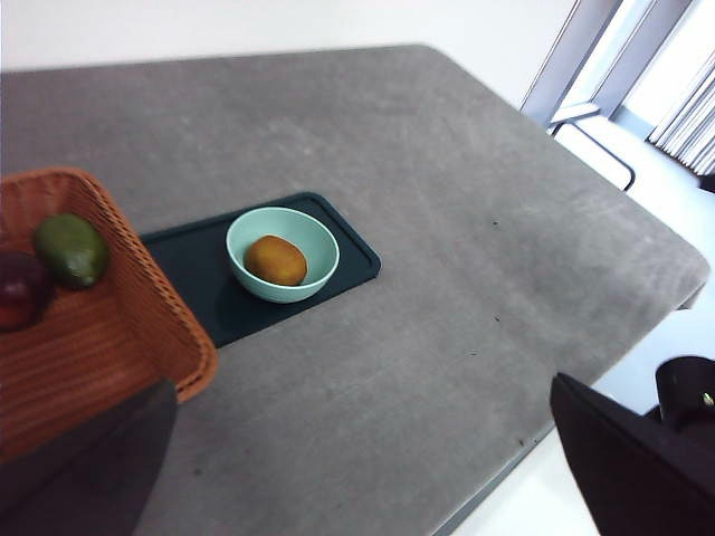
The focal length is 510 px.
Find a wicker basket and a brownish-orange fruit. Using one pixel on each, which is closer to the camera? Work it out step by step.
Wicker basket: pixel (67, 357), depth ~ 44.2 cm
Brownish-orange fruit: pixel (276, 260), depth ~ 53.9 cm
Compare the depths: 44.2 < 53.9
Answer: wicker basket
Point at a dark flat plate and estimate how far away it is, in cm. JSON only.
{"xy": [196, 269], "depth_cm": 55.8}
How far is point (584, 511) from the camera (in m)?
0.50
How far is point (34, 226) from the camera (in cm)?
51.5
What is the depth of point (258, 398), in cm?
47.9
